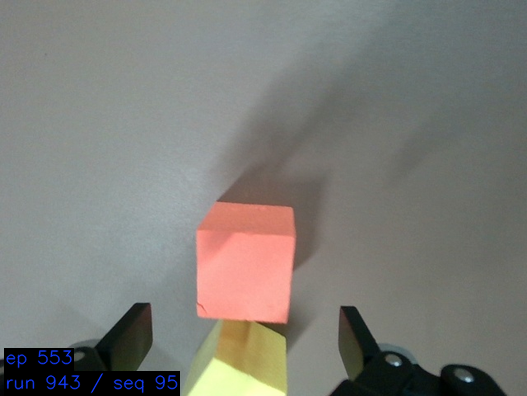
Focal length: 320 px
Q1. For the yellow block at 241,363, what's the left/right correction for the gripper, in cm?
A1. Left by 0.7 centimeters.

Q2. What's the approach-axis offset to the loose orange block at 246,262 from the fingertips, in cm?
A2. ~3.3 centimeters.

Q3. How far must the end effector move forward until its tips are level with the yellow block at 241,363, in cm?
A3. ~5.8 centimeters.

